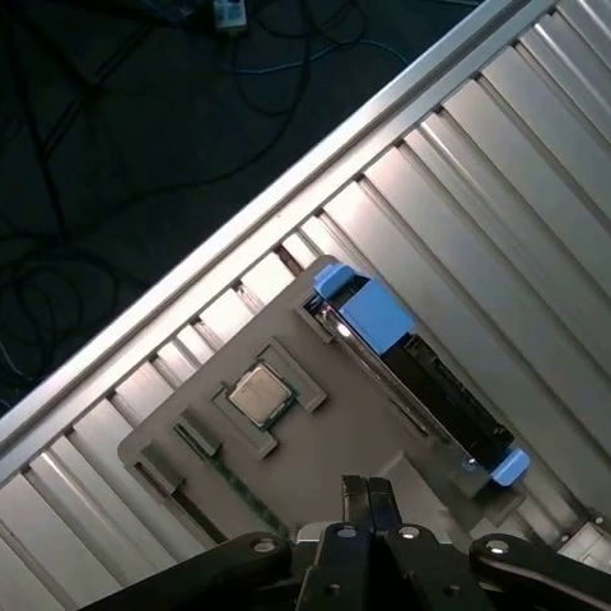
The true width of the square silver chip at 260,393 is 35 millimetres.
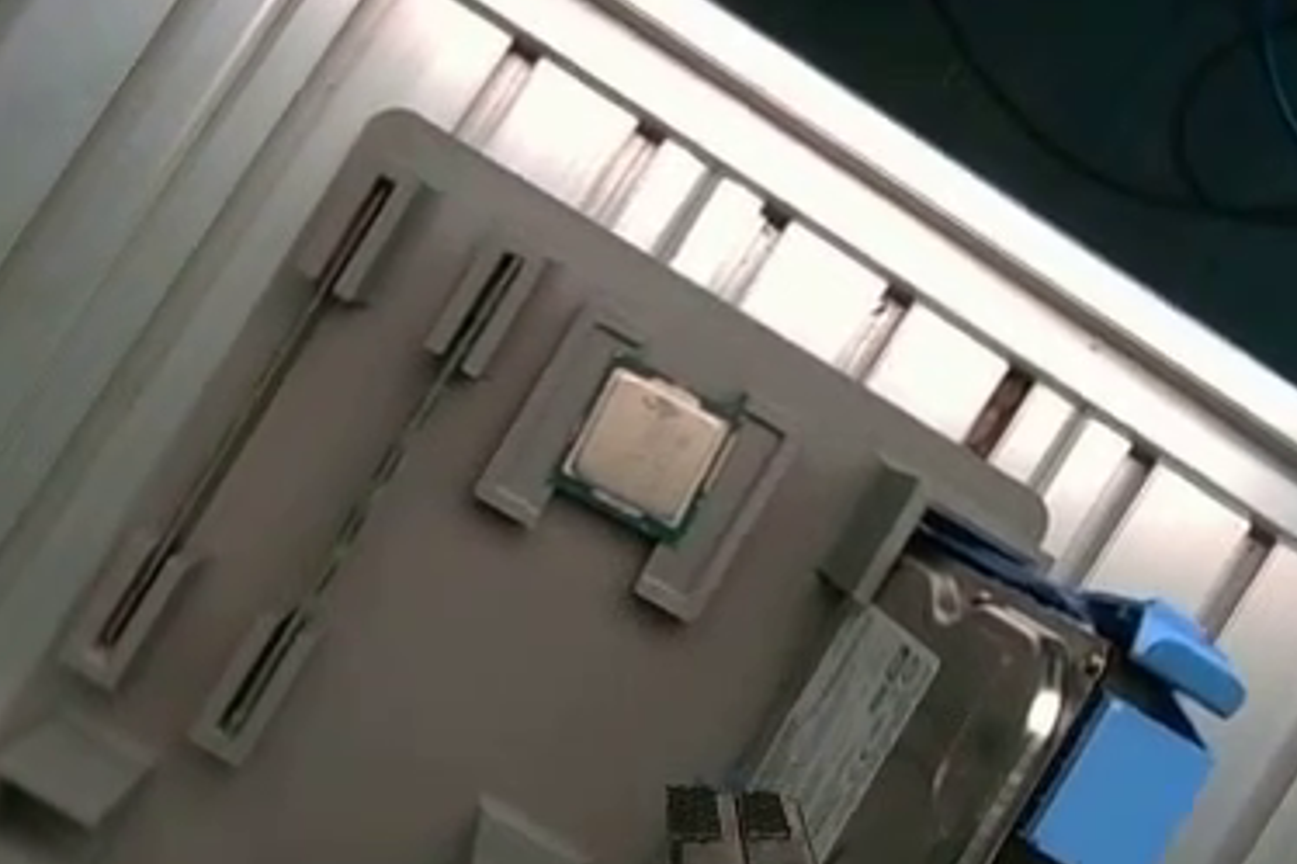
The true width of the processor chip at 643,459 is 33 millimetres.
